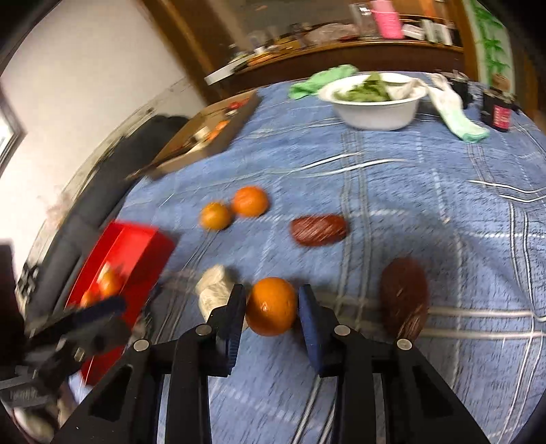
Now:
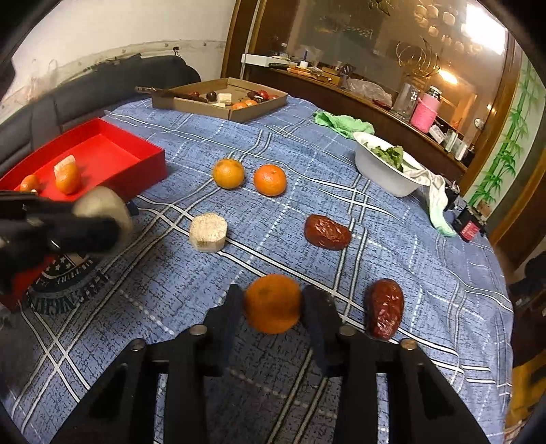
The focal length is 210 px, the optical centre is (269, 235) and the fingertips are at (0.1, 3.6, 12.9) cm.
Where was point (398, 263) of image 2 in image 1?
[417, 222]
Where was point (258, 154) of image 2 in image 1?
[243, 175]
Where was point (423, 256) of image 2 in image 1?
[452, 191]
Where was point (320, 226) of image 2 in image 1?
[301, 231]
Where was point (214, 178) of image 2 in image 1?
[208, 226]
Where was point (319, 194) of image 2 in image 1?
[307, 182]
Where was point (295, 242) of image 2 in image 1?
[289, 256]
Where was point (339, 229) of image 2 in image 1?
[325, 220]
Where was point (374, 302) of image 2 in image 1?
[387, 294]
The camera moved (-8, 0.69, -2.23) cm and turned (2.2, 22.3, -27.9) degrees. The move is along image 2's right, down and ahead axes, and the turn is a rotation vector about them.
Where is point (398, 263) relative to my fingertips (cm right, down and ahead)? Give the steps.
In image 1: (417, 222)
Lens distortion: large, but it mostly cancels out here
With the camera's turn undone = (417, 222) rotated by (-2.2, -22.3, 27.9) degrees = (309, 273)
Disparity in x = 309 - 398 = -89 px
Pixels from centre = 309 - 269 = 40 px
Depth = (focal length * move right - pixels from centre * move ahead) / disparity = (210 * (-8) - 40 * (-2.23)) / (-89) = (-1680 - (-89.2)) / (-89) = -1590.8 / (-89) = 17.9 cm
Right of the camera ~ 12.7 cm
Down from the camera ~ 2.7 cm
From the fingertips = (right, down, depth) - fingertips = (12.7, 2.7, 17.9) - (0.1, 3.6, 12.9) = (12.6, -0.9, 5.0) cm
Would closing now pinch that exact spot? no
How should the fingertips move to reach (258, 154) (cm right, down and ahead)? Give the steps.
In image 1: (243, 175)
Lens distortion: small
With the camera's turn undone = (243, 175) rotated by (-2.2, -22.3, 27.9) degrees = (190, 151)
Disparity in x = 190 - 258 = -68 px
Pixels from centre = 190 - 269 = -79 px
Depth = (focal length * move right - pixels from centre * move ahead) / disparity = (210 * (-8) - (-79) * (-2.23)) / (-68) = (-1680 - 176.17) / (-68) = -1856.17 / (-68) = 27.3 cm
Right of the camera ~ -1.5 cm
Down from the camera ~ -11.2 cm
From the fingertips = (right, down, depth) - fingertips = (-1.5, -11.2, 27.3) - (0.1, 3.6, 12.9) = (-1.6, -14.8, 14.4) cm
Would closing now pinch that exact spot? no
